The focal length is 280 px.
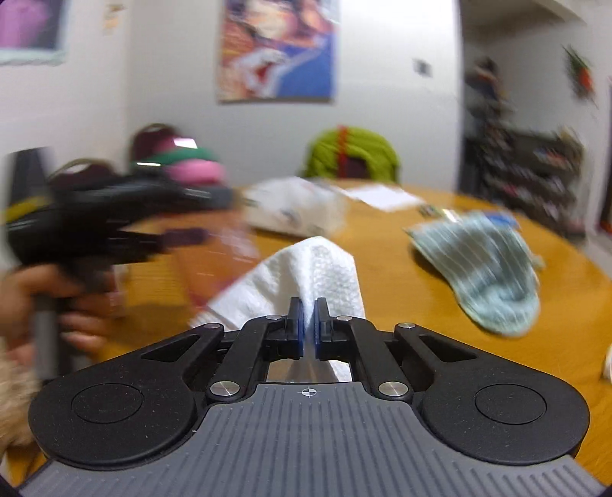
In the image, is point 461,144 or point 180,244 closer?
point 180,244

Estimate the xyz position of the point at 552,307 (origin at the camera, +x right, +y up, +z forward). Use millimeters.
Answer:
(309, -87, 263)

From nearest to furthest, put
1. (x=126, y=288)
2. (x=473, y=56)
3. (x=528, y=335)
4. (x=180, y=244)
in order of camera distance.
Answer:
(x=180, y=244) < (x=528, y=335) < (x=126, y=288) < (x=473, y=56)

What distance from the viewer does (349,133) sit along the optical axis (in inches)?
58.29

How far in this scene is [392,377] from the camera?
60 millimetres

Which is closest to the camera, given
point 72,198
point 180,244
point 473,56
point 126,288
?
point 72,198

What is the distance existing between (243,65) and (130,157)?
954 millimetres

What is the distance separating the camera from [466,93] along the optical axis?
3090 mm

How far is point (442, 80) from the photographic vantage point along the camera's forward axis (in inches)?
57.73

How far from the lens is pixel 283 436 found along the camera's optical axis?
4.3 centimetres

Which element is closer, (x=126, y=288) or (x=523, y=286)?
(x=523, y=286)

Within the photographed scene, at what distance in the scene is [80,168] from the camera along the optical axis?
2.928 ft

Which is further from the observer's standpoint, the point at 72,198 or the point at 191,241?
the point at 191,241

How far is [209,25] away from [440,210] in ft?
5.675

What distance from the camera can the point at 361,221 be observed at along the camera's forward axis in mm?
545

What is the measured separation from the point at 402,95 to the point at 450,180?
0.644 m

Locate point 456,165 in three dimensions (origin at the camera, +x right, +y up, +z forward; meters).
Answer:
(0.956, 0.497, 1.680)

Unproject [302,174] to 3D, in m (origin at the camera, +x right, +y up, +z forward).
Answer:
(-0.061, 0.393, 1.669)

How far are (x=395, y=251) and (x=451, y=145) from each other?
1.575 meters

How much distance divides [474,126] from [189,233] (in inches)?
163.08

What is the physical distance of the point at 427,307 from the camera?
0.295 m

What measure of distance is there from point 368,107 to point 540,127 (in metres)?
2.225

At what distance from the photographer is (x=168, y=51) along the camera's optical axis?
4.478 feet
